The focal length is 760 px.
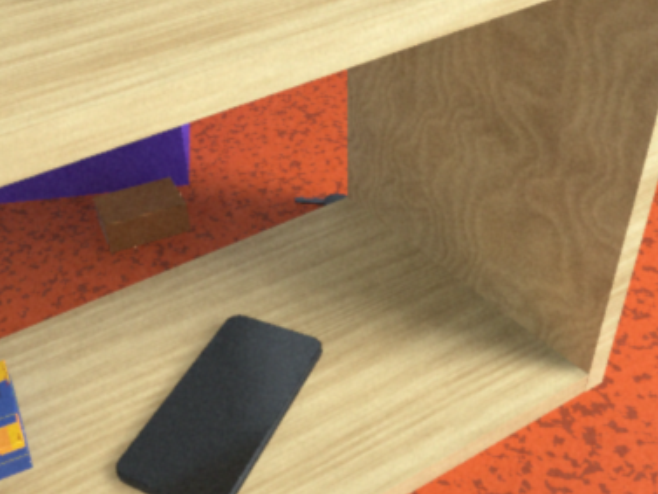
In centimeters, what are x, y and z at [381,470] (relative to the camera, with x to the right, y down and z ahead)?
(3.0, 13.5, 47.6)

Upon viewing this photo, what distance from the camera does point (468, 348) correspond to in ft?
1.831

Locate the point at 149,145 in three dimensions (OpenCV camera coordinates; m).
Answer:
(-0.176, -0.099, 0.727)

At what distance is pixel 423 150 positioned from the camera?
23.34 inches

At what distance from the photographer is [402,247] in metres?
0.650

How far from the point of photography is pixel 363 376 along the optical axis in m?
0.536

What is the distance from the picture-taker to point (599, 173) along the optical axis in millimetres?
467

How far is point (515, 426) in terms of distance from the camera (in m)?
0.518

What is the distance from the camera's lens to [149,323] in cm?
57.5

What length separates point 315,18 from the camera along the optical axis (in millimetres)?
280

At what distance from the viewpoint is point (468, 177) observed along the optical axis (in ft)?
1.843

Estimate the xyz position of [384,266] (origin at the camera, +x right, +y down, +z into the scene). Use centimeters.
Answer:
(4.3, 1.5, 63.0)
